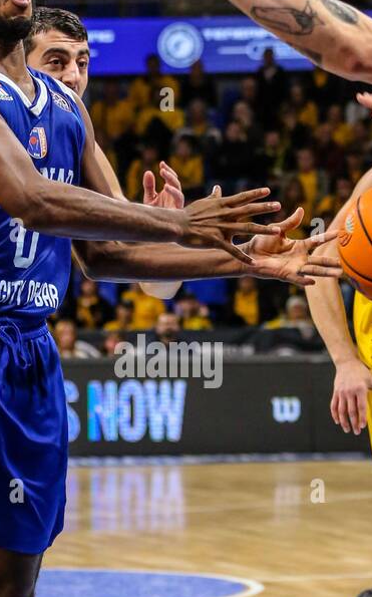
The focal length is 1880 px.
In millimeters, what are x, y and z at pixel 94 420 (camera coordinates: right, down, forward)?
(-837, 1121, 17175)

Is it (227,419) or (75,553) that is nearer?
(75,553)

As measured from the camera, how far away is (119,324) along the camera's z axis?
18277 millimetres

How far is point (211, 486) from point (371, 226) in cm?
1031

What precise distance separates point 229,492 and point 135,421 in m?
2.70

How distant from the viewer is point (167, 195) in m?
4.96

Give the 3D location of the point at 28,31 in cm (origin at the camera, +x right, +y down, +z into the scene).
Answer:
(-40, -68, 485)

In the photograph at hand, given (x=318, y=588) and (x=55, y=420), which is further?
(x=318, y=588)

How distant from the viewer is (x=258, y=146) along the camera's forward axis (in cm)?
2105

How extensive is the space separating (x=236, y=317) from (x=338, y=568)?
27.9 ft

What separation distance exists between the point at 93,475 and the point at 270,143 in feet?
19.8

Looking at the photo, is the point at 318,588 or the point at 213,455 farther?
the point at 213,455

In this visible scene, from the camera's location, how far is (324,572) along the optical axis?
10.7 m

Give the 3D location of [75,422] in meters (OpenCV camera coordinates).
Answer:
(-1.01, 1.14, 17.11)

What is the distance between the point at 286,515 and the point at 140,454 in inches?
166

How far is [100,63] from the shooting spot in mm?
21670

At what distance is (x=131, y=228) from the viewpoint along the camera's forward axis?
14.2 ft

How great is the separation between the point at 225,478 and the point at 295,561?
4.71 meters

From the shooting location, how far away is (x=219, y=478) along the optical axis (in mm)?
15824

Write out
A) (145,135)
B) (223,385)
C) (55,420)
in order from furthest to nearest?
(145,135)
(223,385)
(55,420)

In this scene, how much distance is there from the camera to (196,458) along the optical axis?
17.4m

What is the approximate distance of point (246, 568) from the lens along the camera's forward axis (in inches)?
427

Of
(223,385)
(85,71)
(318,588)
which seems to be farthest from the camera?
(223,385)
